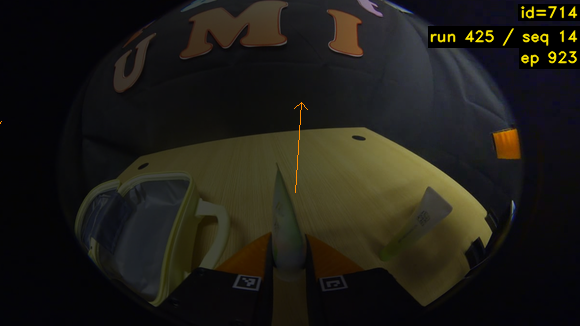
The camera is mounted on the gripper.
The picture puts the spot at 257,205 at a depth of 25.0 centimeters.
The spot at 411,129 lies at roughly 68.4 centimeters from the camera.
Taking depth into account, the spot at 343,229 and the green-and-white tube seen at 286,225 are 13.3 centimeters apart.
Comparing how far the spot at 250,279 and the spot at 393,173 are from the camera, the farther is the spot at 393,173.
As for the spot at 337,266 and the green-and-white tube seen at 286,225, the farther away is the green-and-white tube seen at 286,225.
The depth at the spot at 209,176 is 33.9 centimeters.
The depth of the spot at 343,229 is 19.4 centimeters.
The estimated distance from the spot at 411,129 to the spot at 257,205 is 93.4 centimeters.
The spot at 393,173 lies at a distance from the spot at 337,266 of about 33.9 centimeters.
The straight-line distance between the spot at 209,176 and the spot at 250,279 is 33.3 centimeters.
